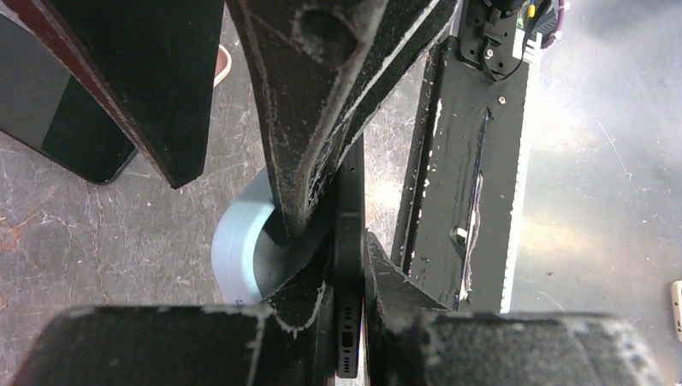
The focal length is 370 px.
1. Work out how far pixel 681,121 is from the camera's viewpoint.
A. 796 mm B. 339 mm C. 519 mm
C.
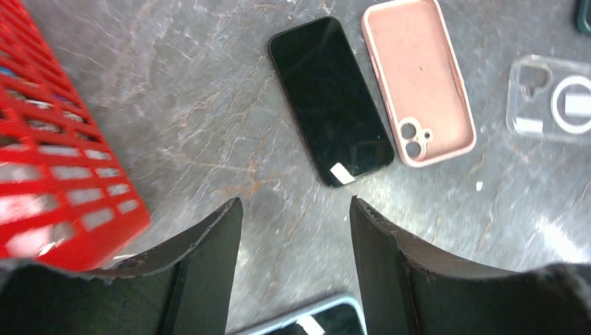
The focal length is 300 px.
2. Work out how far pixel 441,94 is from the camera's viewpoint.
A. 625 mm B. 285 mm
B.
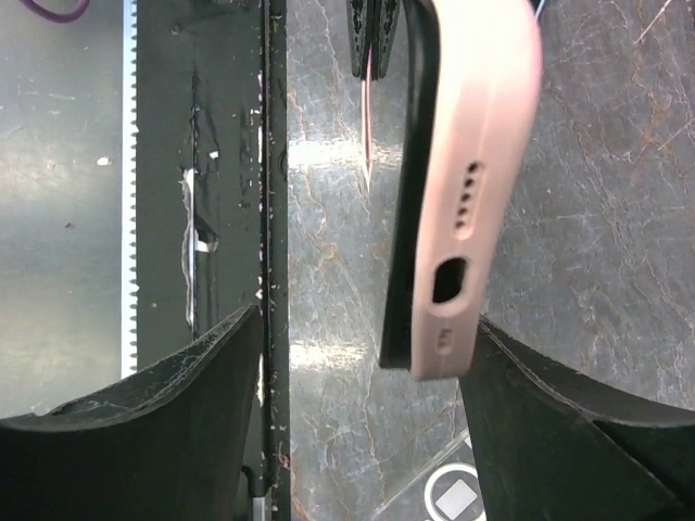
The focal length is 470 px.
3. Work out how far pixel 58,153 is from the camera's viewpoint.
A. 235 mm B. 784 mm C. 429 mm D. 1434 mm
C.
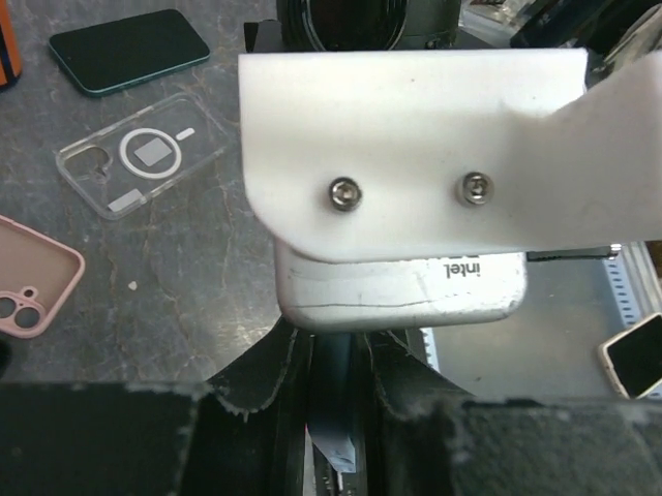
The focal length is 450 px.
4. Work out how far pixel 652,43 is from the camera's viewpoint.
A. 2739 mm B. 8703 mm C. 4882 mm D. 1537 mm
A.
